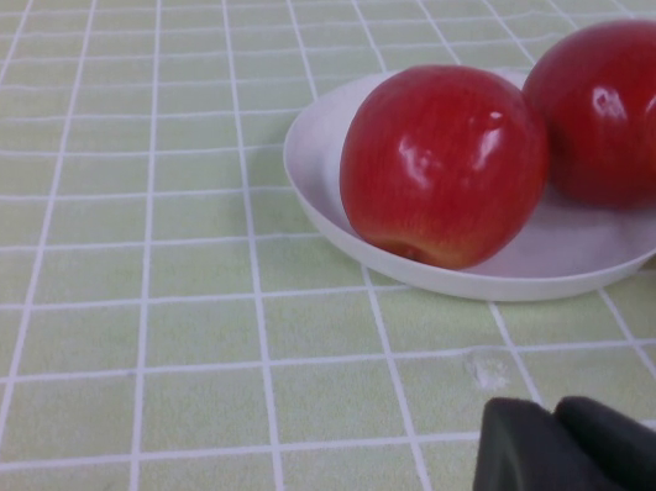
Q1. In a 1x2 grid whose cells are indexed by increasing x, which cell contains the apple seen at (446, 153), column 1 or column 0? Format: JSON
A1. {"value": "column 1"}

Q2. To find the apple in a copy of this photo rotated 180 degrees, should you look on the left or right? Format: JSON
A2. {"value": "left"}

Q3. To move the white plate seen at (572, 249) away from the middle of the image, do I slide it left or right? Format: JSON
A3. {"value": "right"}

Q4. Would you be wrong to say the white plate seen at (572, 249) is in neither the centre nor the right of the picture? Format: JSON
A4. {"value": "yes"}

